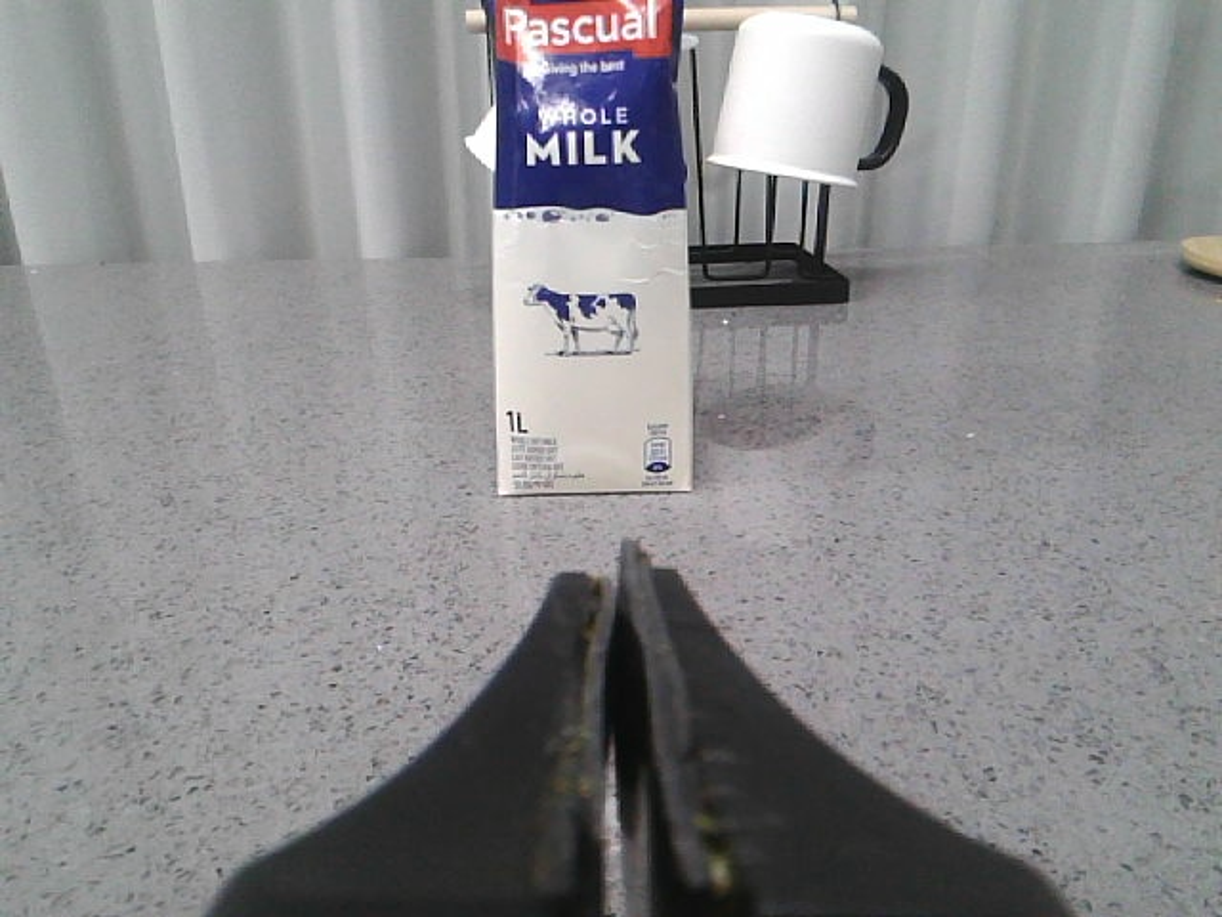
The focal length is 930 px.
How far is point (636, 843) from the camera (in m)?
0.092
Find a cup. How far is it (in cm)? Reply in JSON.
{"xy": [804, 71], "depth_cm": 53.2}
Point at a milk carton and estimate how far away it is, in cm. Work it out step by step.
Pixel: (592, 218)
Edge pixels: (493, 247), (686, 243)
Size in the image = √((686 - 493)² + (247 - 243)²) = 193 px
True size ≈ 6.5 cm
Distance = focal length · true size / size in the image = 930 · 6.5 / 193 = 31.3 cm
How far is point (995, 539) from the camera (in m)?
0.324
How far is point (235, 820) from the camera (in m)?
0.212
